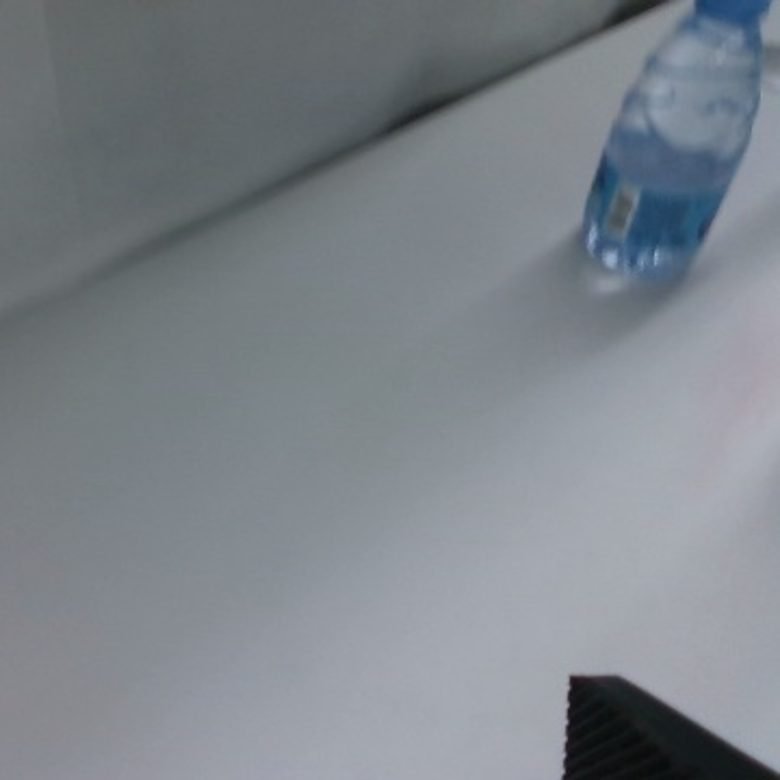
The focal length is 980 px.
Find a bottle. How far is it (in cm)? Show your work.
Position in the image: (681, 131)
Edge pixels: (623, 107), (743, 157)
Apparent size = sqrt((743 - 623)**2 + (157 - 107)**2) = 130 px
Actual size ~ 5.8 cm
Distance from the camera = focal length * actual size / apparent size = 980 * 5.8 / 130 = 43.7 cm
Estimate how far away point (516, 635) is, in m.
0.401
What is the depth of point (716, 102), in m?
0.434
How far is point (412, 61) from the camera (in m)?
0.574
